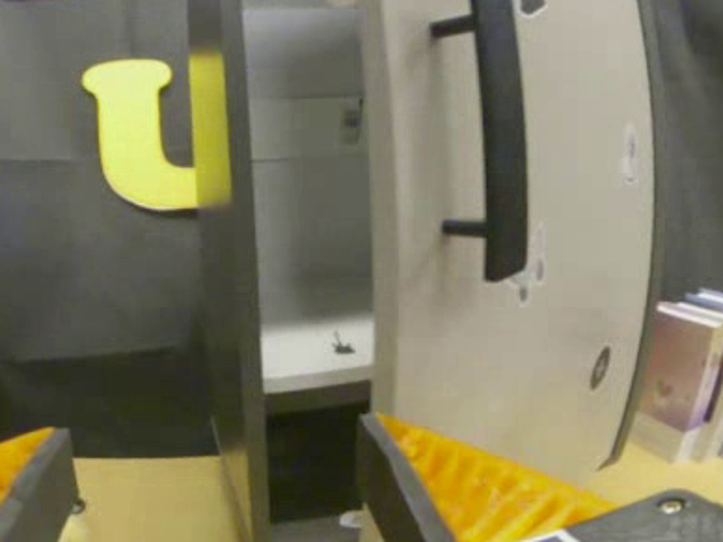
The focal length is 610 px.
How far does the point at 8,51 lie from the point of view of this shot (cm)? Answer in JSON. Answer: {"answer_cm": 80.3}
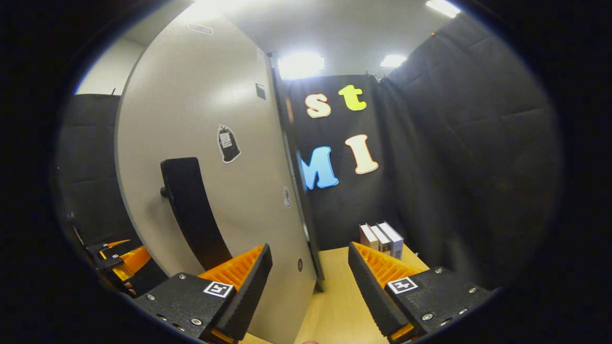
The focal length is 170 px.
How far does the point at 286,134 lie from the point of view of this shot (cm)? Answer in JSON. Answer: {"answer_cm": 36.7}
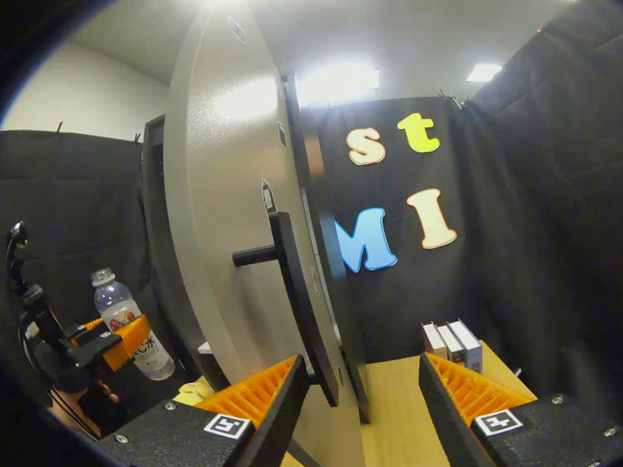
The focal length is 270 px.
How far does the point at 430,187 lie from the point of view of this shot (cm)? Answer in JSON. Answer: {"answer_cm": 102.4}
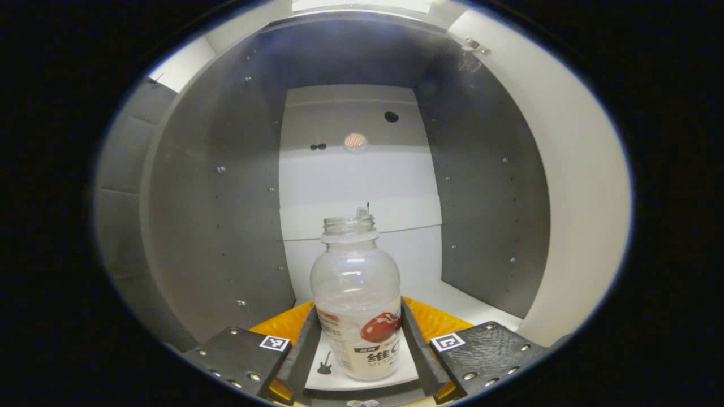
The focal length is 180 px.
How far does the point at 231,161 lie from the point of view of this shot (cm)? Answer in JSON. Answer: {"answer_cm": 18.2}
